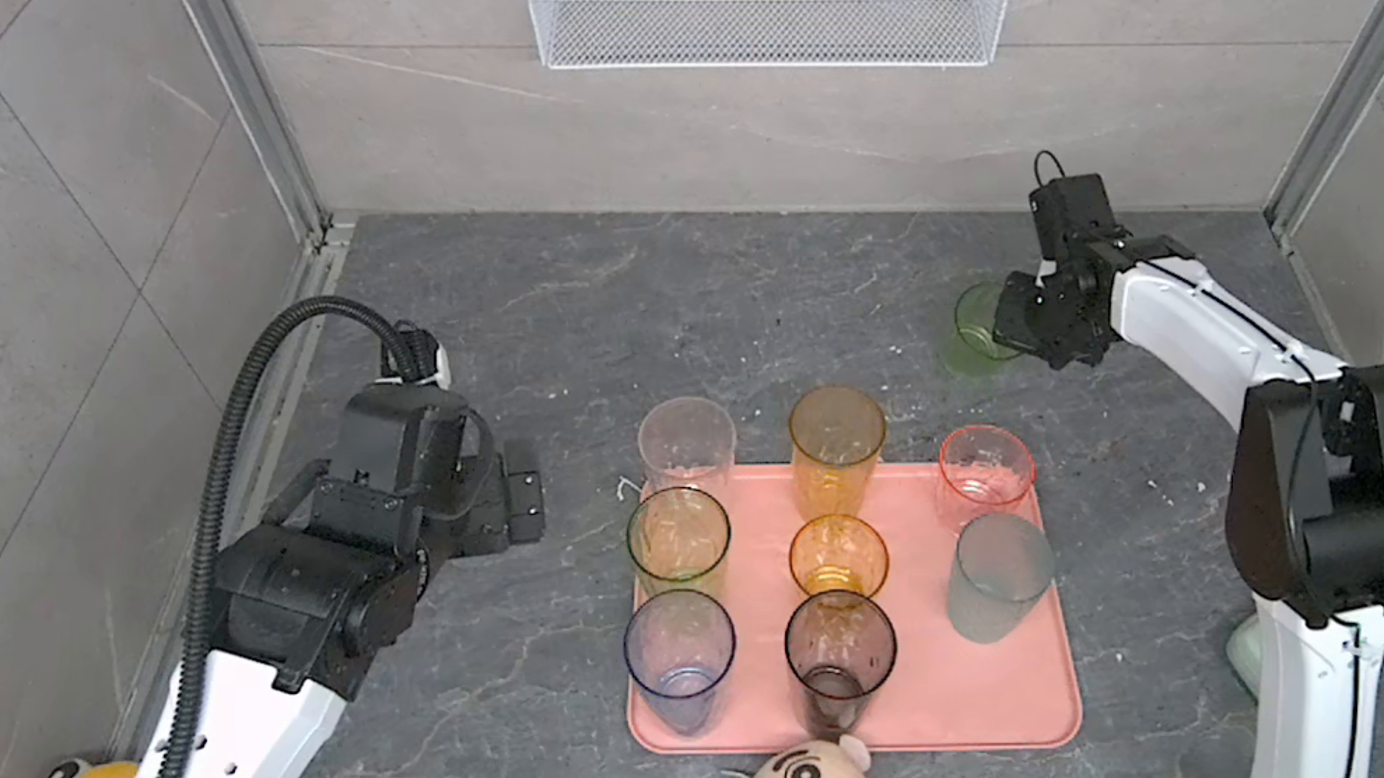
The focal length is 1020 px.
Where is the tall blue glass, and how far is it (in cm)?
(682, 649), 85.3 cm
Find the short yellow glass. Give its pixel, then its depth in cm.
(831, 550), 91.0 cm
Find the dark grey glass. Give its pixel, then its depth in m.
(837, 668), 0.868 m
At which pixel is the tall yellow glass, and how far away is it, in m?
(845, 431), 0.874 m
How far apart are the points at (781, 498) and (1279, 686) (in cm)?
47.2
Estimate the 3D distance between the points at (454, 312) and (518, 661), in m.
0.417
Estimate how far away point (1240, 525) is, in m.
0.610
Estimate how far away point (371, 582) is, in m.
0.489
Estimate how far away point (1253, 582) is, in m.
0.603
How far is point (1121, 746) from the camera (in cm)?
84.5
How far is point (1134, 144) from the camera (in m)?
1.205
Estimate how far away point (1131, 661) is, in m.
0.892
